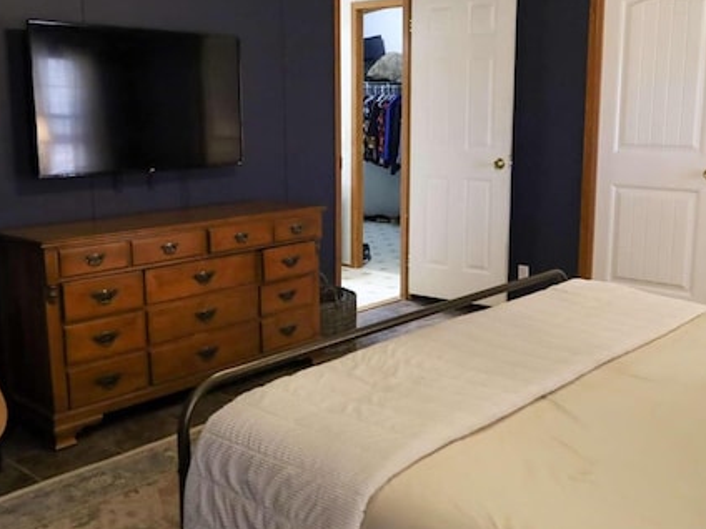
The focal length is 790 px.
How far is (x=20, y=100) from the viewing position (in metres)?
3.25

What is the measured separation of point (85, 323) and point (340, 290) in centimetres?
180

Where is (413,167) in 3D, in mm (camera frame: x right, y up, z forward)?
(406, 653, 5255)

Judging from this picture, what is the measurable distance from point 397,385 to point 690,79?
3.16 metres

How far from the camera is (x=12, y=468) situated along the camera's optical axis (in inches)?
114

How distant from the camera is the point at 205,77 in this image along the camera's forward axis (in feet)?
12.5

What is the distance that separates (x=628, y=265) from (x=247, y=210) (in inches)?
89.9

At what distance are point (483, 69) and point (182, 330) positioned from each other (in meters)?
2.57

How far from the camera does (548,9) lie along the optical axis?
4662mm

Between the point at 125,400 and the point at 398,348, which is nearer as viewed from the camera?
the point at 398,348

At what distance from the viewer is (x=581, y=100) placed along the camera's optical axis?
462 cm

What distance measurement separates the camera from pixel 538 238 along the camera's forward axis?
494 cm

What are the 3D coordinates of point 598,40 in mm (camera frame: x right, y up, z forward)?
(1409, 1286, 4497)

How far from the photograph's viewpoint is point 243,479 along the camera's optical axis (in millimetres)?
1660

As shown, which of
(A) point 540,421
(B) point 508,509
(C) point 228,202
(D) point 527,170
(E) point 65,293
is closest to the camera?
(B) point 508,509

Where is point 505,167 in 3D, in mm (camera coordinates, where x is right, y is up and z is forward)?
(937, 601, 4839)

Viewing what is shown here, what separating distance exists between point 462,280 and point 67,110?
2.78 meters

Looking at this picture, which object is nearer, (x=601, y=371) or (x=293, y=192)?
(x=601, y=371)

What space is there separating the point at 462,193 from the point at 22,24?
9.27ft

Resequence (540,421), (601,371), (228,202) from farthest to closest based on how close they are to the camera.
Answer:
(228,202), (601,371), (540,421)

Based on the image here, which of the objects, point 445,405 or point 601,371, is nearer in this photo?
point 445,405

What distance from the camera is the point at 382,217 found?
846 centimetres

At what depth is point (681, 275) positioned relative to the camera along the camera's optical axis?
4.43 meters
